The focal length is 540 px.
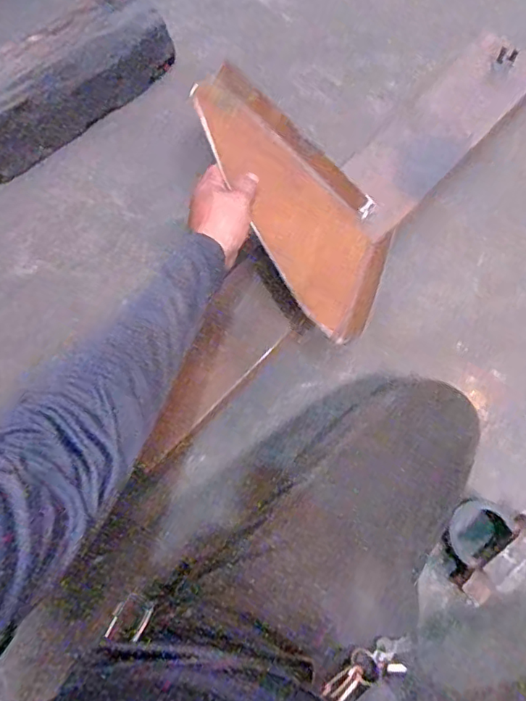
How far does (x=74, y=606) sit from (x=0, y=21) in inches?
44.29

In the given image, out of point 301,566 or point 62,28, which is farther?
point 62,28

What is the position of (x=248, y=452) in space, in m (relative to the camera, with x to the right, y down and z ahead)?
(-0.018, 0.137, 0.799)

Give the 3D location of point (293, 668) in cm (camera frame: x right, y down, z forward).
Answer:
(2.7, 24.9, 47.8)

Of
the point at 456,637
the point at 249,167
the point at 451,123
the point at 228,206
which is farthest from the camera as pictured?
the point at 451,123

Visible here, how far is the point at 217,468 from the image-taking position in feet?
2.605

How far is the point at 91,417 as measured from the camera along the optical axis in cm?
43.6

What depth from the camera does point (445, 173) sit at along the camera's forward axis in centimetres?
76.9

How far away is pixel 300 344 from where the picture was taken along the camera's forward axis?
0.814 metres

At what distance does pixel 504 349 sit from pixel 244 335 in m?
0.388

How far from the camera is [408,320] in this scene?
810 millimetres

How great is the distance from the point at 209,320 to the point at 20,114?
1.513 ft

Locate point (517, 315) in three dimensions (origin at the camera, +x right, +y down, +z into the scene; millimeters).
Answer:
(390, -56, 797)

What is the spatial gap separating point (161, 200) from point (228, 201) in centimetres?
35.0

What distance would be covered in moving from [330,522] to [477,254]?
0.489 metres

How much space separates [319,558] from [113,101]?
2.540 feet

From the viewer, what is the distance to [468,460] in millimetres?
666

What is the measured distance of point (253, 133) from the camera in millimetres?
668

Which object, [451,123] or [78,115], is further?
[78,115]

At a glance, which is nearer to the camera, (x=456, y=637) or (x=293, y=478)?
(x=293, y=478)

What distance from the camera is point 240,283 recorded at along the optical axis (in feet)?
2.407

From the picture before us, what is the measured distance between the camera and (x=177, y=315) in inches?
20.16

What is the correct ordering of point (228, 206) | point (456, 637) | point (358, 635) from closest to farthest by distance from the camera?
1. point (358, 635)
2. point (228, 206)
3. point (456, 637)
